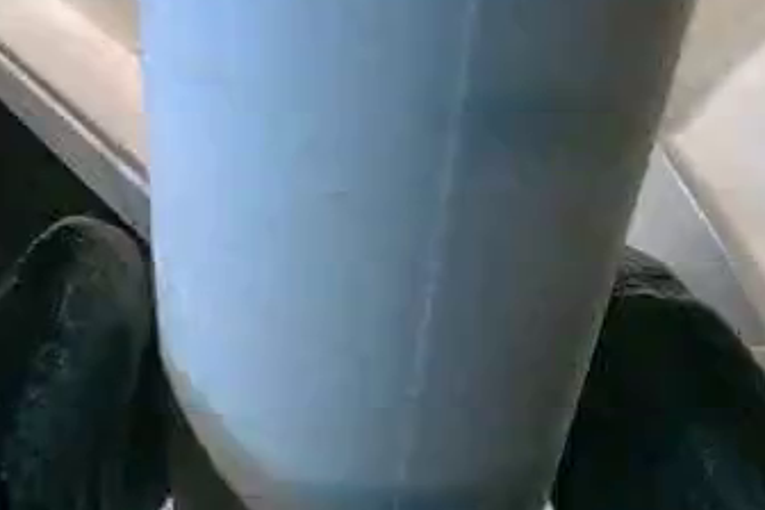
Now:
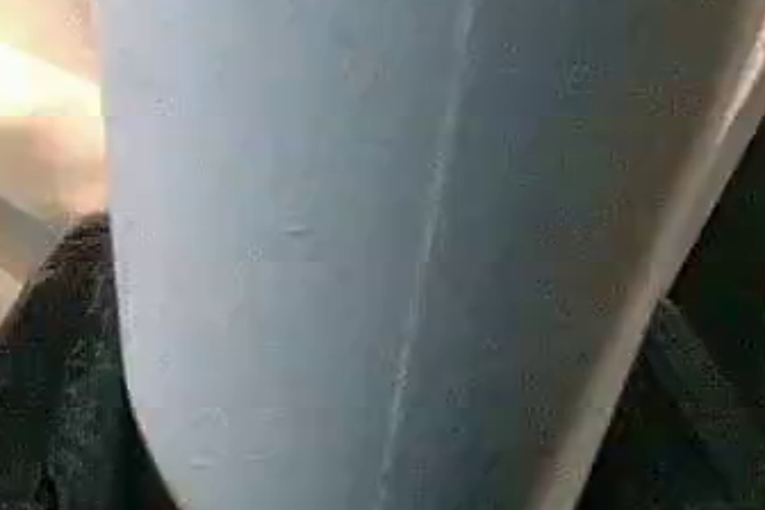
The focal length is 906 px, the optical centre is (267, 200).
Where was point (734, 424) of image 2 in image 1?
on the gripper
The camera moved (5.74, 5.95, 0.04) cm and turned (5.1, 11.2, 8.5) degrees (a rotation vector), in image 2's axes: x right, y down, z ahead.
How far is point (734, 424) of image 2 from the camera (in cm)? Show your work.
In image 1: it moves with the camera, so can't triangulate
Estimated depth: about 6.7 cm
